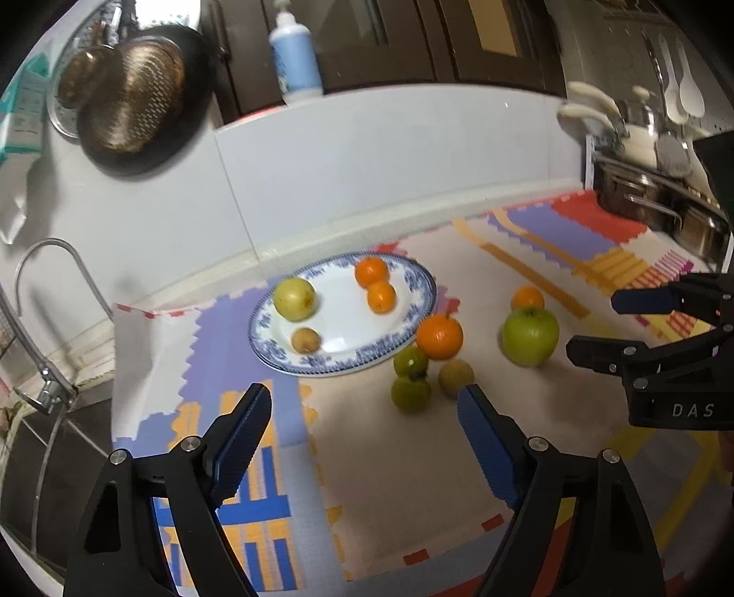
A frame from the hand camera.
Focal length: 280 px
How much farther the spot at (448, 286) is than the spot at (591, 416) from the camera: 16.9 centimetres.
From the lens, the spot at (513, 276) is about 31.0 centimetres away.
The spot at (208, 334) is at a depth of 34.3 centimetres.
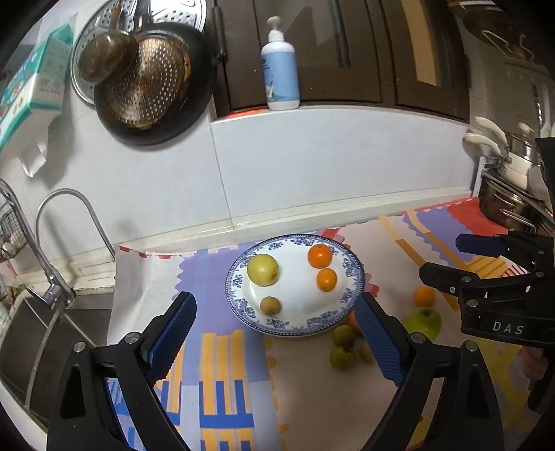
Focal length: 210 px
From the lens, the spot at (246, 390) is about 19.5 centimetres away.
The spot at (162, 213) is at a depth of 37.7 centimetres.
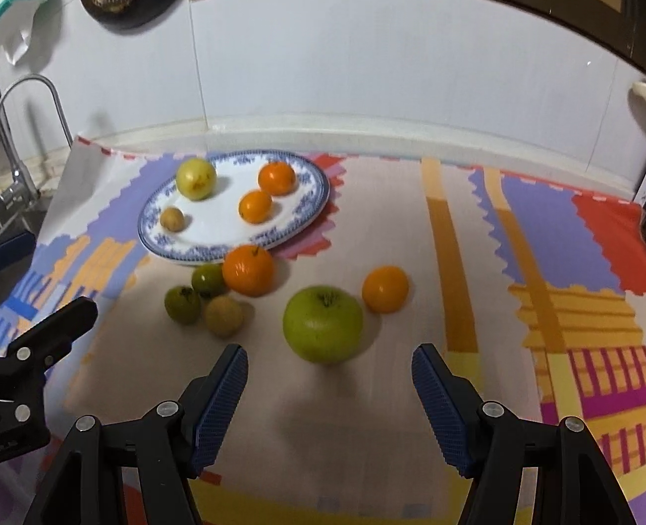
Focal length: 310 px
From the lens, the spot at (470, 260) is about 25.8 centimetres away.
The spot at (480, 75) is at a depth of 28.8 centimetres.
